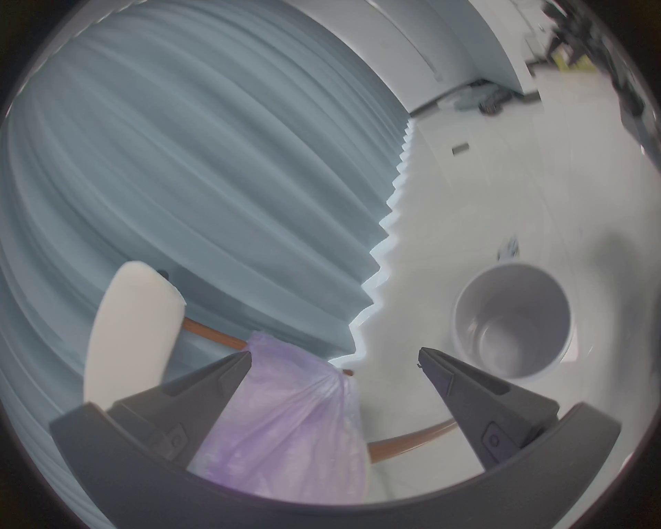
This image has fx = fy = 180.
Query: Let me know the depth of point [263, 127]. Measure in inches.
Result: Roughly 20.8 inches.
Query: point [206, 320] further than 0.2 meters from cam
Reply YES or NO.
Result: YES.
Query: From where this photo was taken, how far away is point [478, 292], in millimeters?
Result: Roughly 286 millimeters.
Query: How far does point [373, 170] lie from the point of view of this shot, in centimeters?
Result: Roughly 92.6 centimeters.
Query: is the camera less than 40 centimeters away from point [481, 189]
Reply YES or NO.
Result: NO.
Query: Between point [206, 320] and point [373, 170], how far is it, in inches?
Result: Roughly 40.6 inches.
